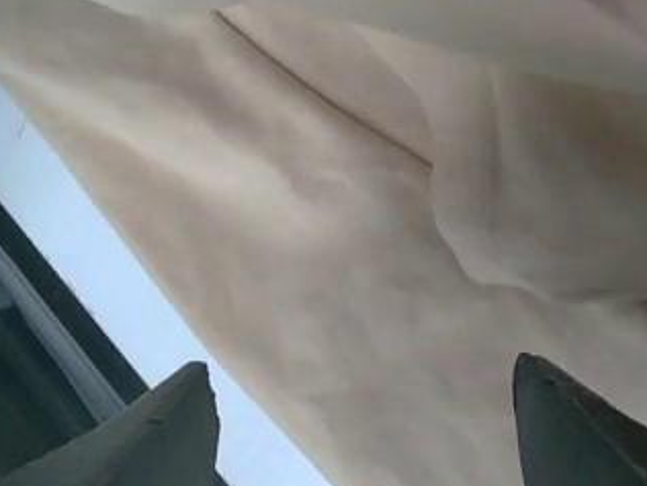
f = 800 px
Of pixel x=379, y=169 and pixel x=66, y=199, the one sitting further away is pixel x=66, y=199.
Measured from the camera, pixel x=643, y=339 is 159 mm away.
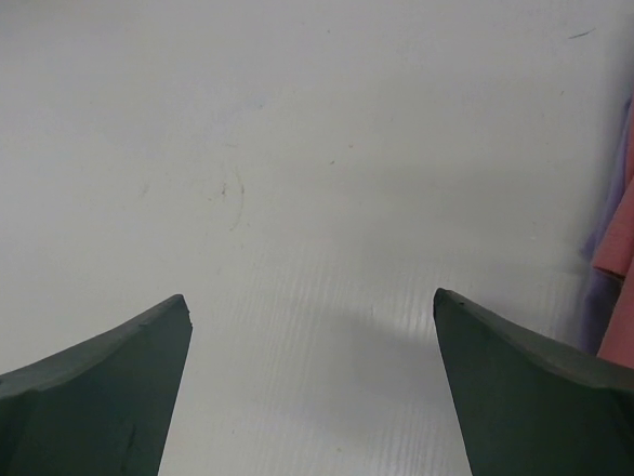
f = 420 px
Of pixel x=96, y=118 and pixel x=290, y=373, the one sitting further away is pixel x=96, y=118.
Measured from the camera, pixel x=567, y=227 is 224 mm away.
